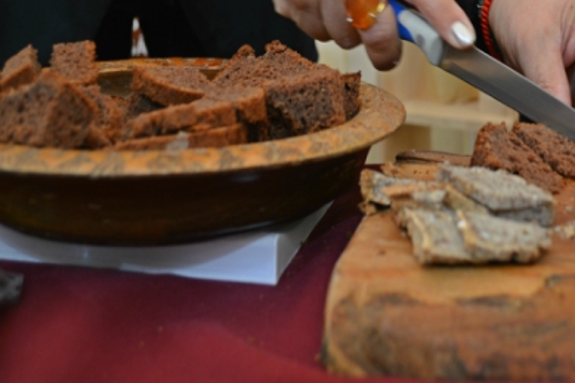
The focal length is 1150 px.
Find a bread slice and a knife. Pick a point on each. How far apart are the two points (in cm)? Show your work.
Bread slice: at (501, 192), depth: about 61.1 cm
Knife: at (501, 83), depth: about 73.4 cm
Offset across the image: about 5.4 cm
Depth offset = 73.4 - 61.1 = 12.3 cm
Distance = sqrt(offset across the image^2 + depth offset^2) = sqrt(5.4^2 + 12.3^2) = 13.4 cm
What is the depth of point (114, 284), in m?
0.604
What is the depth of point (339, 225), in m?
0.677
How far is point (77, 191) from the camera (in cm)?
58.4
